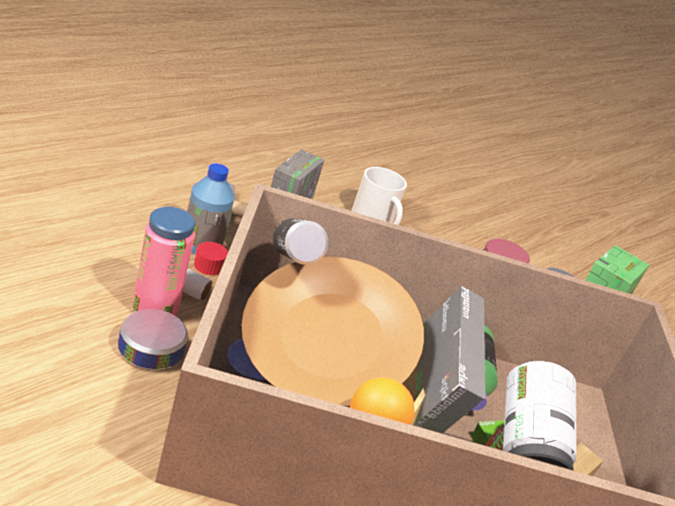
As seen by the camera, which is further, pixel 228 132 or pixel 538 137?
pixel 538 137

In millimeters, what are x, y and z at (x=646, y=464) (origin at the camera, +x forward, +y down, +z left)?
(1058, 272, -398)

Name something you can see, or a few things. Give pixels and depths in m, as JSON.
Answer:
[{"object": "jar", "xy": [164, 260], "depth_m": 1.043}, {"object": "can", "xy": [153, 339], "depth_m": 1.026}]

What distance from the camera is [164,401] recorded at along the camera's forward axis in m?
0.995

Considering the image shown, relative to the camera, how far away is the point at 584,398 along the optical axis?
122.5 cm

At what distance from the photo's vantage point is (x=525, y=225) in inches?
64.60

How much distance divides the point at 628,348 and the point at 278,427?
24.24 inches

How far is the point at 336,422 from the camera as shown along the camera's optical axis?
0.820m

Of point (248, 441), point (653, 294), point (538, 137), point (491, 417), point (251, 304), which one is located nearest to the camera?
point (248, 441)

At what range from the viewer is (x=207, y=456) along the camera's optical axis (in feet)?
2.838

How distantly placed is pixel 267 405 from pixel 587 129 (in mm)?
1645

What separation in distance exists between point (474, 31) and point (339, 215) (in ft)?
5.677

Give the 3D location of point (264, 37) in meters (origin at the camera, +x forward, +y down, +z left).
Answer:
(2.102, -0.551, 0.187)

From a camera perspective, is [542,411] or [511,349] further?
[511,349]

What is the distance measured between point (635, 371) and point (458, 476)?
441 millimetres

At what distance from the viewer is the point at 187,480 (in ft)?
2.912

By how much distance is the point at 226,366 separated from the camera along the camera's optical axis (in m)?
1.070

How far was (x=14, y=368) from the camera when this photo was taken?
97.3 centimetres
